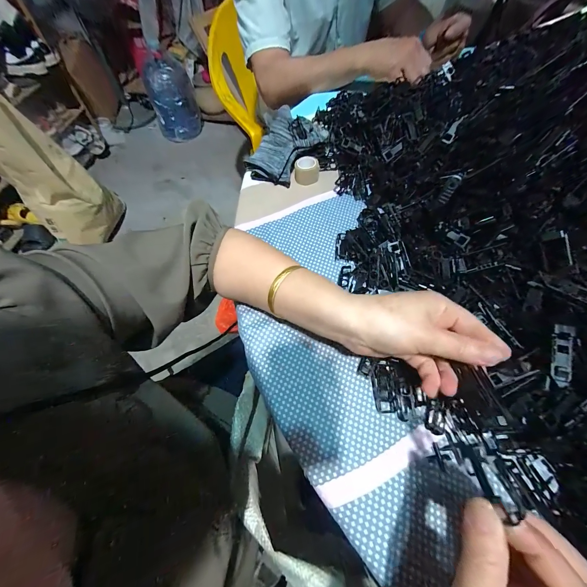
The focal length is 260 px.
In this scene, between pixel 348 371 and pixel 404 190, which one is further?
pixel 404 190

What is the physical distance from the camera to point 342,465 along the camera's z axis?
0.762ft

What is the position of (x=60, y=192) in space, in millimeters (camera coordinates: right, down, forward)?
(-1025, -442, 1139)

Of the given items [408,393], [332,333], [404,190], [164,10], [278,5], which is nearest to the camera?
[332,333]

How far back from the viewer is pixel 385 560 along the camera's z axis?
0.659 feet

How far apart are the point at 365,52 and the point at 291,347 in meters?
0.61

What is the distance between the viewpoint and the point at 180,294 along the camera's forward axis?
248 millimetres

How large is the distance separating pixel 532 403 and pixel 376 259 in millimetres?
194

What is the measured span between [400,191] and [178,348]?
1041 millimetres

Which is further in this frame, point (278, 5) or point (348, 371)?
point (278, 5)

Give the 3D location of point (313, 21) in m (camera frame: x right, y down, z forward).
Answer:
(0.052, -0.702, 0.670)

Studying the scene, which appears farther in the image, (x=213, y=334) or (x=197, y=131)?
(x=197, y=131)

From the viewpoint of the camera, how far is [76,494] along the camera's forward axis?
0.609 ft

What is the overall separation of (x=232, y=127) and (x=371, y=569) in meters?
2.57

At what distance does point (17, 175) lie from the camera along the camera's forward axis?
3.545ft

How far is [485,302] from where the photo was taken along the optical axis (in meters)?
0.28

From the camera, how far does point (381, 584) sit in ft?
0.64

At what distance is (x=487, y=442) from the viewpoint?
0.23 meters

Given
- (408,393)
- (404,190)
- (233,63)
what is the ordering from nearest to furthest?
(408,393)
(404,190)
(233,63)

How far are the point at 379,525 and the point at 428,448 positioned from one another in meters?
0.08

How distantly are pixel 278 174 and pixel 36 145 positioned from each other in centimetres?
131.9

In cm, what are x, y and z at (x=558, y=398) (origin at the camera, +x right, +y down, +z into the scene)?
(22.9, 9.1, 22.4)

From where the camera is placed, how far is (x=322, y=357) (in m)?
0.28
